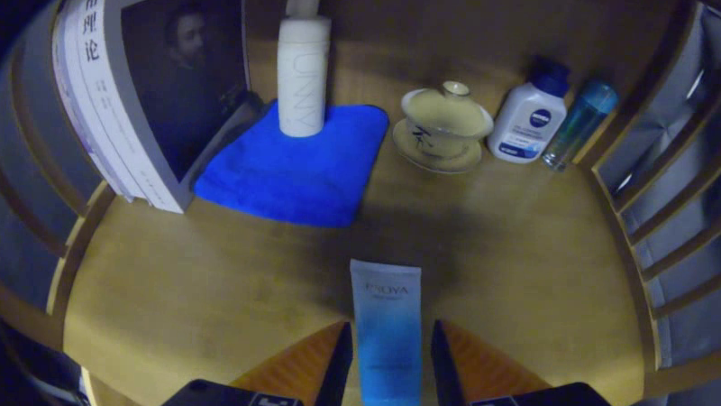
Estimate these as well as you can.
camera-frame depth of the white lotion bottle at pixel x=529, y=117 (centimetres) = 22
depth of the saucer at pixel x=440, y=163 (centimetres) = 25
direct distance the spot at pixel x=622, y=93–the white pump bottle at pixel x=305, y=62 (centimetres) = 33
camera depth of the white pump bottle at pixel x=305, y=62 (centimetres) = 21
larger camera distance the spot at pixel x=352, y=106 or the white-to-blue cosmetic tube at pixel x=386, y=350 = spot at pixel x=352, y=106
